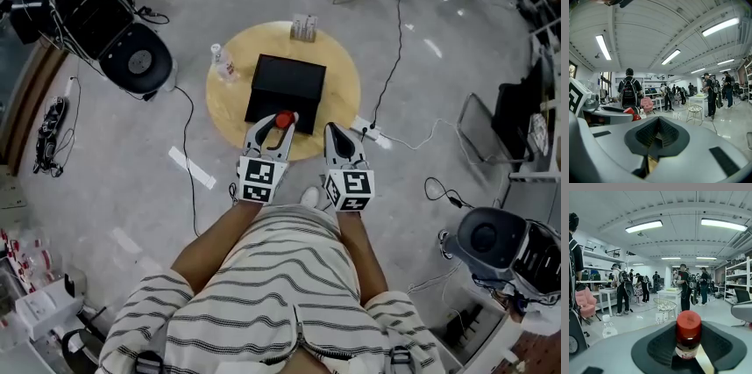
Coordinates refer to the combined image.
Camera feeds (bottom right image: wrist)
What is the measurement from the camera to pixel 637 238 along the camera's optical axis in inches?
133.13

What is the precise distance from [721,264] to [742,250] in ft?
5.532

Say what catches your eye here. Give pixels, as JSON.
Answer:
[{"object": "bottle", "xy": [688, 335]}]

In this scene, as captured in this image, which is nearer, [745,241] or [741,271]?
[745,241]

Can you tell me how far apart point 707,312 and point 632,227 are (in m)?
3.562

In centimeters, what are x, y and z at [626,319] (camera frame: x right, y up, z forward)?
(-99.5, -100.5, 212.0)

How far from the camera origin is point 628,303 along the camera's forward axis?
101.94 inches

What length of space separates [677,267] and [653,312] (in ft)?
10.529

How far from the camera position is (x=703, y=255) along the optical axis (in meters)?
4.016

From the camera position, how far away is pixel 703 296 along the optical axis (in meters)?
2.941

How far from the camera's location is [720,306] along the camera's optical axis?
8.307 ft

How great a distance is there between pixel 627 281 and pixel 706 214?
2911 millimetres

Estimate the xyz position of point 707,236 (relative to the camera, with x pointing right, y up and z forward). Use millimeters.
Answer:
(1694, 1831, 2387)

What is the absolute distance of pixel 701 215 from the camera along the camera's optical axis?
5.011ft

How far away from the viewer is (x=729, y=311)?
193.7 cm

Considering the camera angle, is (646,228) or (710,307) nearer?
(646,228)

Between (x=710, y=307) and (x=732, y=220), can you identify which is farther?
(x=710, y=307)

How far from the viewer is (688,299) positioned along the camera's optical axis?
6.810 feet
